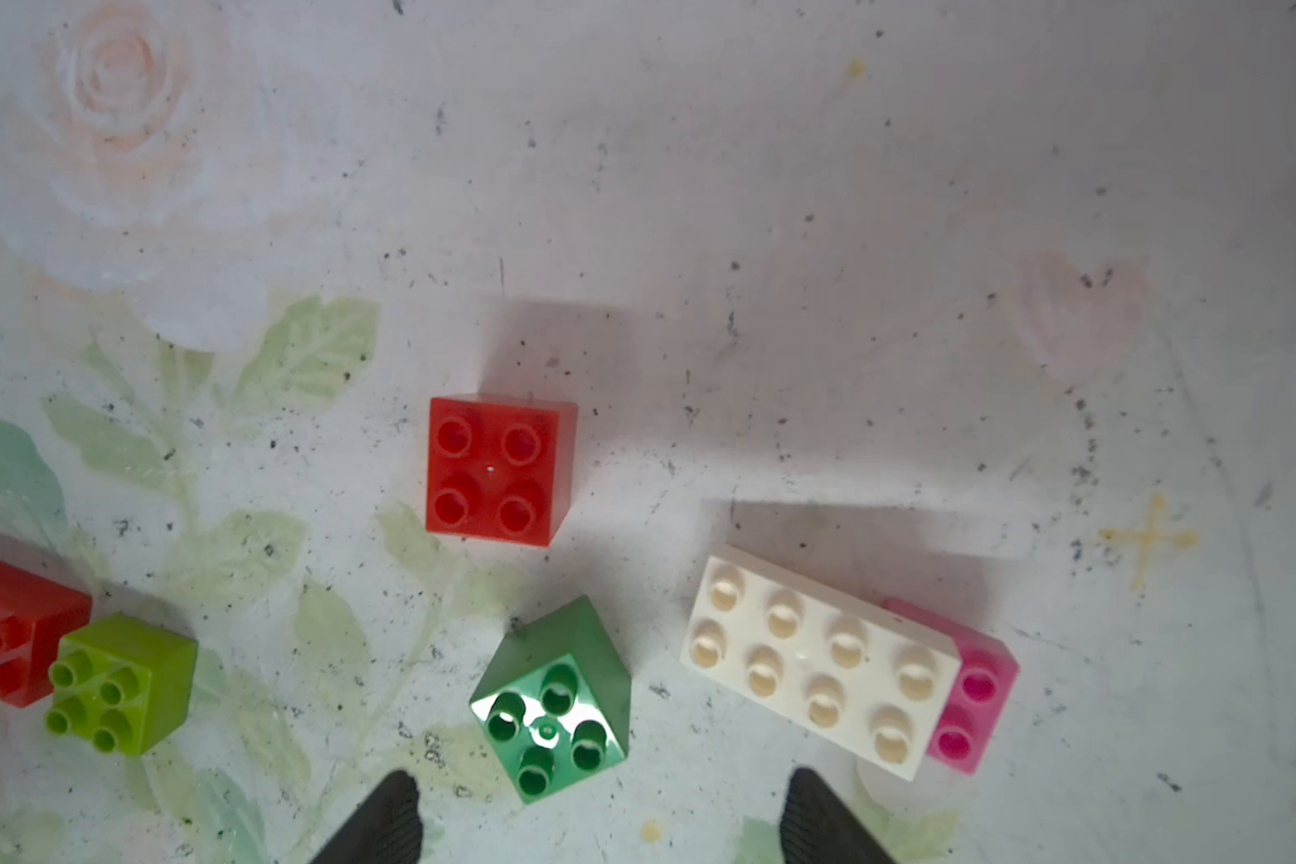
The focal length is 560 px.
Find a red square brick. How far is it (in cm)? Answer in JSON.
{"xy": [499, 469], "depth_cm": 13.8}
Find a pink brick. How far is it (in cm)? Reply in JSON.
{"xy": [974, 697], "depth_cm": 14.3}
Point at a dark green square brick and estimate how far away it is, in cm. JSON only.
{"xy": [550, 706], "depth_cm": 14.5}
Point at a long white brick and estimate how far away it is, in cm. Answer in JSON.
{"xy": [818, 657], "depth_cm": 14.5}
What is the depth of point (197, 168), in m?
0.169
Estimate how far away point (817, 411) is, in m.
0.165
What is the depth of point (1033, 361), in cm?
15.7
